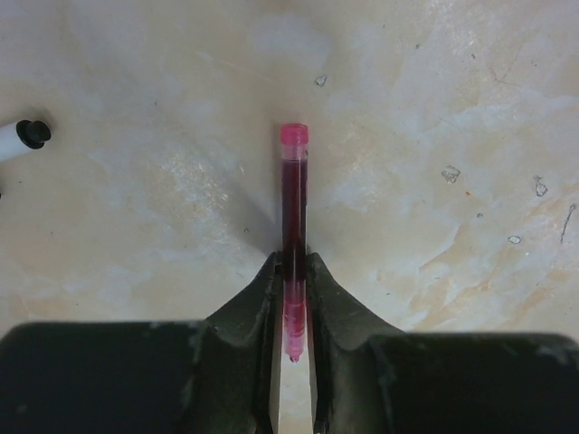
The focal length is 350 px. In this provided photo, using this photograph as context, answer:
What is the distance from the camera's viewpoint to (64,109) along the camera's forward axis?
117mm

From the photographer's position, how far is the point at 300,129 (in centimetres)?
12.0

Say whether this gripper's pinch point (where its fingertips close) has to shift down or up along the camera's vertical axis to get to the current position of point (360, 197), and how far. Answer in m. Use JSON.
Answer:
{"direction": "up", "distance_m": 0.027}

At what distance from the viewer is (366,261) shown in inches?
6.03

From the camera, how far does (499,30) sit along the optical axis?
110 mm

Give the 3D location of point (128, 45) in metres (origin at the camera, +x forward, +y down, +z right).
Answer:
(0.108, -0.053, -0.051)

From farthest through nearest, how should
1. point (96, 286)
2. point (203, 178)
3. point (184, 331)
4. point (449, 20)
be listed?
point (96, 286), point (203, 178), point (449, 20), point (184, 331)

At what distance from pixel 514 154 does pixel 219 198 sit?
11.2cm

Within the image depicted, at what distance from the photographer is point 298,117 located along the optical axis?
12.1 cm

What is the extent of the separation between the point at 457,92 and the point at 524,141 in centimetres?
3.4

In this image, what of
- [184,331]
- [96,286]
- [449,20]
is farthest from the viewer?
[96,286]

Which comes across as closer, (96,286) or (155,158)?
(155,158)

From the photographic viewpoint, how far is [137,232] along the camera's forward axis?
141mm

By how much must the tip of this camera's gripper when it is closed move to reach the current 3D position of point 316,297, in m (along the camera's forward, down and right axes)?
(-0.051, 0.003, 0.005)

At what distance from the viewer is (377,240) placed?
0.485 feet

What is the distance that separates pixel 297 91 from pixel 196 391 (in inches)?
4.03

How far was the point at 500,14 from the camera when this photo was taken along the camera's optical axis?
0.108 m

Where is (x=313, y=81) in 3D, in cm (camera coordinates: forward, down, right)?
(11.6, -4.4, 0.6)

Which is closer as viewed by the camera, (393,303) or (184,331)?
(184,331)

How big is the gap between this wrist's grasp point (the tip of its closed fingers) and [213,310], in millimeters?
48

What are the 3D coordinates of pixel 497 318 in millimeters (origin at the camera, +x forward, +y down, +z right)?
(175, 51, 101)

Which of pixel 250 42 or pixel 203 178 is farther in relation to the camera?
pixel 203 178

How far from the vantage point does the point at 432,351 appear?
0.106ft

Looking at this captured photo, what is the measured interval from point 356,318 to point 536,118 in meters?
0.103

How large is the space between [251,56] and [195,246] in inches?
3.01

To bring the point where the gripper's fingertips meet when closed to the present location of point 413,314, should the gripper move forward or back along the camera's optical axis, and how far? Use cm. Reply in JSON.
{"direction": "forward", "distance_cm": 2.1}

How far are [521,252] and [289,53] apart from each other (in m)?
0.130
